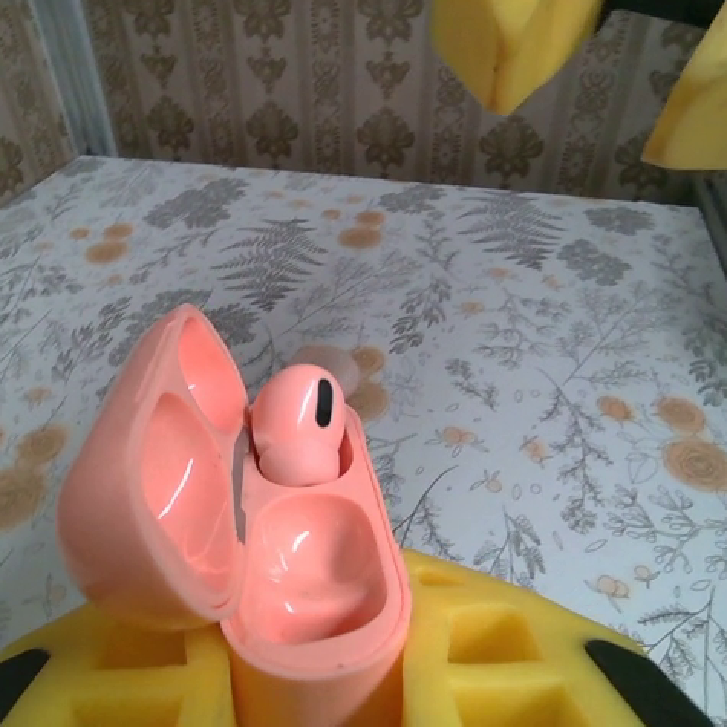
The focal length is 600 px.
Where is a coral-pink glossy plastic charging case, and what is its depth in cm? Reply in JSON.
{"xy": [213, 536], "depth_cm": 6.7}
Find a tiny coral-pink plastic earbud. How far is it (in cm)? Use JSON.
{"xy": [297, 409], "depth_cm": 8.9}
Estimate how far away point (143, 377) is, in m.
0.071
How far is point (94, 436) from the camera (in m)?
0.062
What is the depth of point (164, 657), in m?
0.067
